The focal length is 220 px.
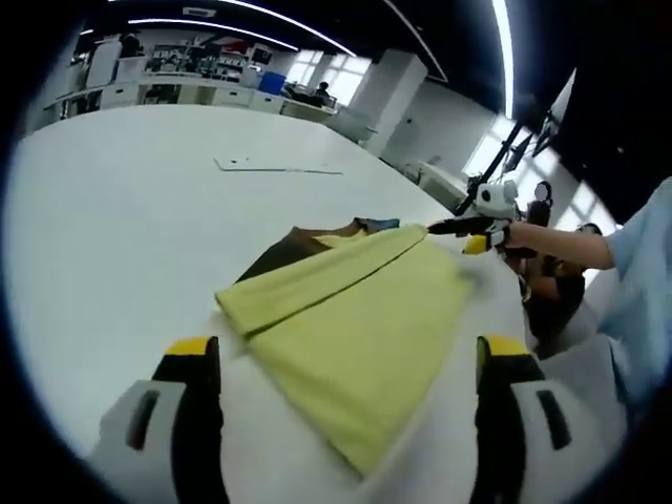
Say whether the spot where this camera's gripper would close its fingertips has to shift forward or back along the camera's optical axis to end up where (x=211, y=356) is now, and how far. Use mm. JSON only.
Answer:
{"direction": "back", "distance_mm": 48}

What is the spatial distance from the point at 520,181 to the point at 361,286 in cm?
466.9

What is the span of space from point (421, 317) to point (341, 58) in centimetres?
636.9

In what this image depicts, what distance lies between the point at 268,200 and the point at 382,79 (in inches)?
173.29

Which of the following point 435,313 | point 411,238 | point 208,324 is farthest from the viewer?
point 411,238

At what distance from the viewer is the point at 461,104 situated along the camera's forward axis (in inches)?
136.94

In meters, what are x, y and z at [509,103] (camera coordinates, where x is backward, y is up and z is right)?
(-2.334, 2.422, 2.770)

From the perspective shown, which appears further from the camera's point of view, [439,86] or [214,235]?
[439,86]

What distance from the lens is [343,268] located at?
0.233 meters

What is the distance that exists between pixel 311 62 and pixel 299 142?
20.845 feet

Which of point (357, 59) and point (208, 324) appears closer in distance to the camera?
point (208, 324)

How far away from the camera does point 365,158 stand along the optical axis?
2.541ft

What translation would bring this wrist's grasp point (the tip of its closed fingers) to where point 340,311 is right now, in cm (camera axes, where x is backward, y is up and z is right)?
(-6.7, -0.7, -0.2)

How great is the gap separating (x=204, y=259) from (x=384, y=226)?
27.0 centimetres

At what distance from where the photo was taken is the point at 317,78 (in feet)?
15.177

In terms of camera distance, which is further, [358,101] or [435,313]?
[358,101]

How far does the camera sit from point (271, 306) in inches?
6.33

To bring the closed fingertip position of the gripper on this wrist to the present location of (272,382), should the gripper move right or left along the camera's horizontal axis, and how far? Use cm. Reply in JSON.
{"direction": "left", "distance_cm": 4.7}

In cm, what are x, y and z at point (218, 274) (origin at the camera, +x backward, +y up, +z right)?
(-17.2, -2.5, -11.3)

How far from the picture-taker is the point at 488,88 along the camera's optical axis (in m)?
2.674

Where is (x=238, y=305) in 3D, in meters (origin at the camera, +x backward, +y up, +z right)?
(-0.147, -0.043, -0.080)

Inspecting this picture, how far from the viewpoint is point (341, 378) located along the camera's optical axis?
0.140 meters

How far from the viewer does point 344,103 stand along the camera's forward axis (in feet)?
14.671

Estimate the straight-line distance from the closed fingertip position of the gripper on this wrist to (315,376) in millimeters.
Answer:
44

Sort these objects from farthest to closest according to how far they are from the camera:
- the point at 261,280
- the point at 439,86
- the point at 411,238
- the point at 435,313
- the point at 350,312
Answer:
the point at 439,86
the point at 411,238
the point at 435,313
the point at 350,312
the point at 261,280

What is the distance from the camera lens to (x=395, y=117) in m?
3.766

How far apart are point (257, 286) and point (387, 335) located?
0.409 feet
